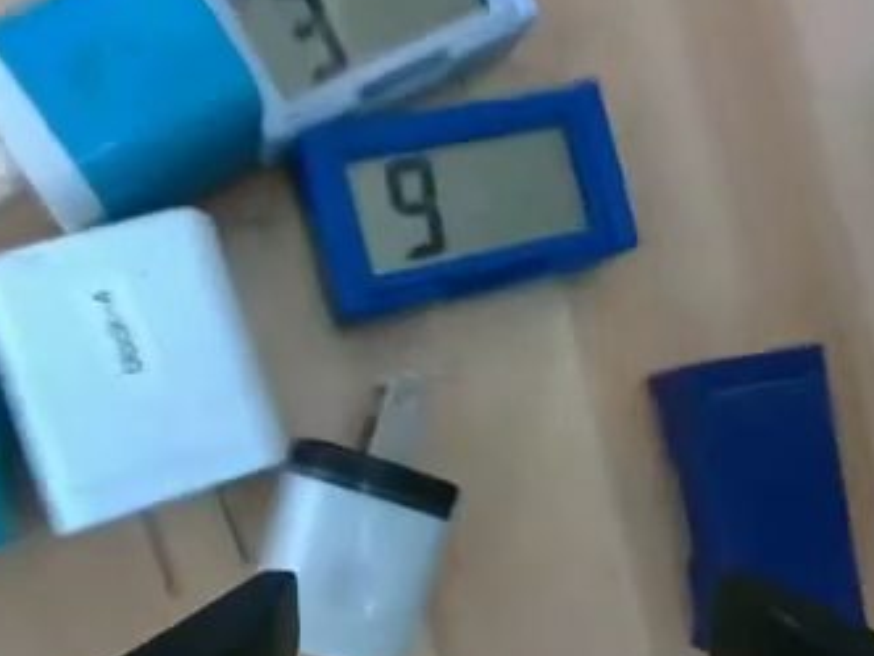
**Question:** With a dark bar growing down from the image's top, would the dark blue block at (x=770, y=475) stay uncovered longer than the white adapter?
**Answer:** yes

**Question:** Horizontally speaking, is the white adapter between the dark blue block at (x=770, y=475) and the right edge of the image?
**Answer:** no

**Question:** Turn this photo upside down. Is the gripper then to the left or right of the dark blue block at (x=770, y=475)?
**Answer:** right

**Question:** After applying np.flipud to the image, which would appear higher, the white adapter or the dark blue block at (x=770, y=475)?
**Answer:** the dark blue block

